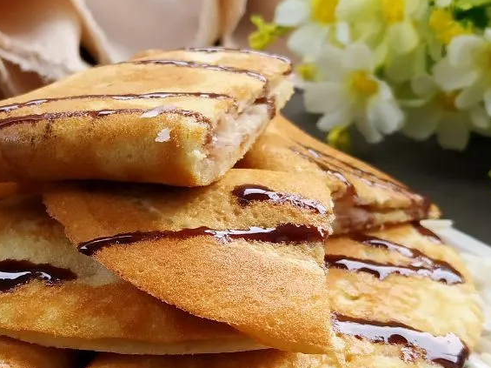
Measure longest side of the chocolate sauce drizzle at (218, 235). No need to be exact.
Based on the photo, the length of the chocolate sauce drizzle at (218, 235) is estimated at 6 cm.

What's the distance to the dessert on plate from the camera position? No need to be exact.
The dessert on plate is at a depth of 33 cm.

